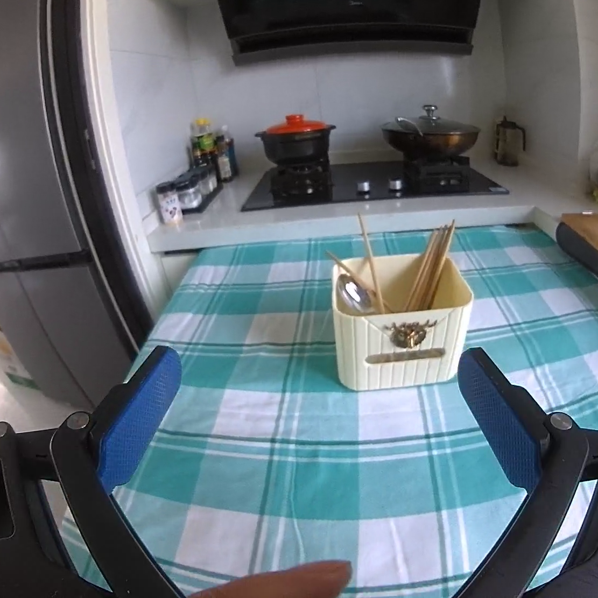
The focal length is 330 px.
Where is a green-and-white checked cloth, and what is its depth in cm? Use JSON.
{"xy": [267, 468], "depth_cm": 30.9}
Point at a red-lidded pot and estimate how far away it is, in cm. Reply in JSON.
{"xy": [297, 142], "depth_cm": 92.0}
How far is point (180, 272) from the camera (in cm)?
85.8
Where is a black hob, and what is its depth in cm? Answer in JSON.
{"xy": [321, 183], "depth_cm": 97.2}
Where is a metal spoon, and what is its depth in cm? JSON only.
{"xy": [351, 293], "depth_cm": 43.3}
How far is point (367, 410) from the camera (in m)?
0.371
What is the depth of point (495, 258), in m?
0.645
